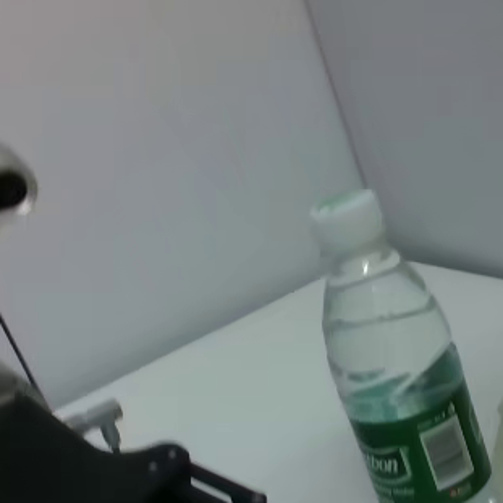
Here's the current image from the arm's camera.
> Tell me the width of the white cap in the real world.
3.1 cm
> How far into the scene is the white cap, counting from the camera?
42.8 cm
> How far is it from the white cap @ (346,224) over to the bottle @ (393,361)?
6.5 cm
